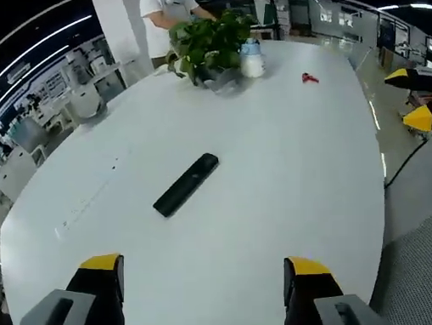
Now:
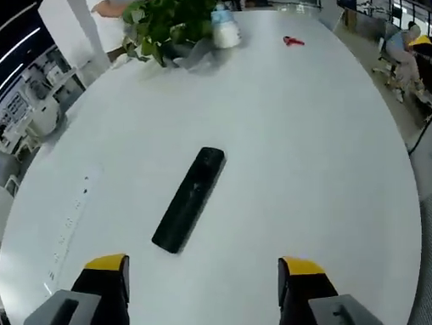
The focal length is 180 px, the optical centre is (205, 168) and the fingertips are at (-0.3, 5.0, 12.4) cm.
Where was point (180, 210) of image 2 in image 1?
[178, 190]
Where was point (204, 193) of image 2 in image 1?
[197, 182]
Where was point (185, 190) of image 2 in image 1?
[185, 177]
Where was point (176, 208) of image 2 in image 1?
[176, 189]
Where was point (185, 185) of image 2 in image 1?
[186, 174]
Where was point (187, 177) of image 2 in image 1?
[189, 170]
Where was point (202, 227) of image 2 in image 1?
[189, 204]
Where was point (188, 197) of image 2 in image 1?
[186, 183]
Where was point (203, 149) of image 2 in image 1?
[205, 154]
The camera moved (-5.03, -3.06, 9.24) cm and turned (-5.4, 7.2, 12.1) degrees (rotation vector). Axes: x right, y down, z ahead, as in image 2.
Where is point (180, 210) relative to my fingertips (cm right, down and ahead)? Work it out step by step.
In image 1: (178, 190)
Lens distortion: small
Corrected for the turn = (178, 190) rotated by (5.4, -7.2, -12.1) degrees = (158, 181)
Disparity in y = 181 - 210 = -29 px
Pixels from centre = 181 - 168 = 13 px
Depth = (focal length * move down - pixels from centre * move ahead) / disparity = (180 * (-3.06) - 13 * 9.24) / (-29) = (-550.8 - 120.12) / (-29) = -670.92 / (-29) = 23.1 cm
Right of the camera ≈ -3.3 cm
Down from the camera ≈ 5.6 cm
Offset = (right, down, depth) - fingertips = (-3.3, 5.6, 23.1) - (-0.3, 5.0, 12.4) = (-3.0, 0.6, 10.7) cm
Between the fingers? no
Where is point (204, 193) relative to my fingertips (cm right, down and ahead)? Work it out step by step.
In image 1: (197, 182)
Lens distortion: small
Corrected for the turn = (197, 182) rotated by (5.4, -7.2, -12.1) degrees = (176, 169)
Disparity in x = 176 - 204 = -28 px
Pixels from centre = 176 - 205 = -29 px
Depth = (focal length * move right - pixels from centre * move ahead) / disparity = (180 * (-5.03) - (-29) * 9.24) / (-28) = (-905.4 - (-267.96)) / (-28) = -637.44 / (-28) = 22.8 cm
Right of the camera = (x - centre x) * depth / focal length = (204 - 205) * 22.8 / 180 = -0.1 cm
Down from the camera = (y - centre y) * depth / focal length = (193 - 168) * 22.8 / 180 = 3.2 cm
Offset = (right, down, depth) - fingertips = (-0.1, 3.2, 22.8) - (-0.3, 5.0, 12.4) = (0.2, -1.8, 10.4) cm
Between the fingers? no
